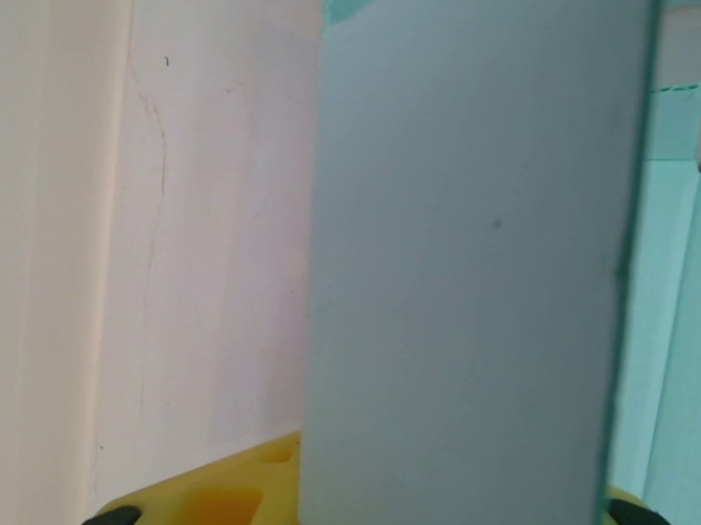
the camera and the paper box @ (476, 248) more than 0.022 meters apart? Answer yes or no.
Yes

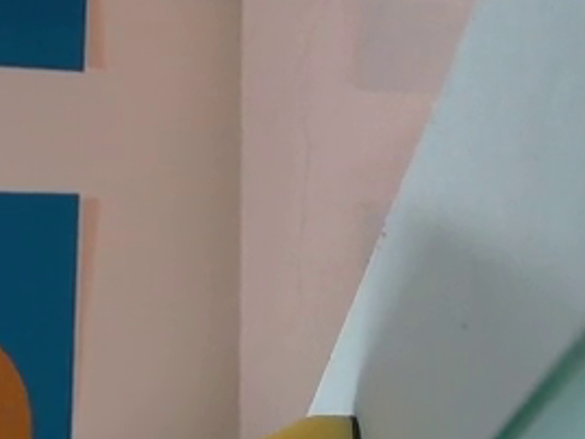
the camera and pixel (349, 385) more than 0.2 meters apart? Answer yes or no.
No

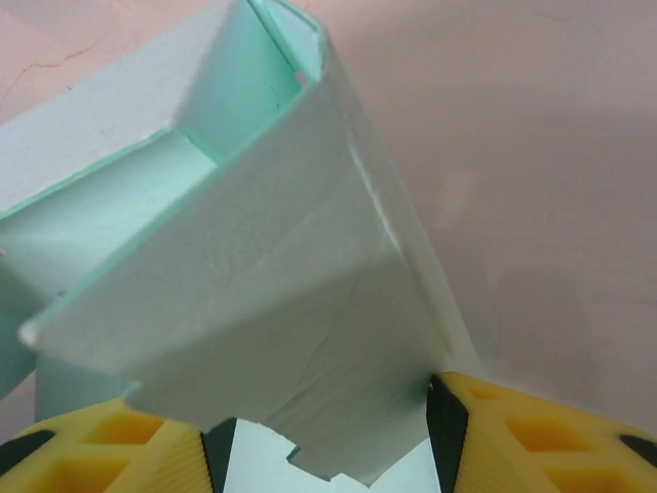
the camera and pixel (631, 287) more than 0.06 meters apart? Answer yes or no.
Yes

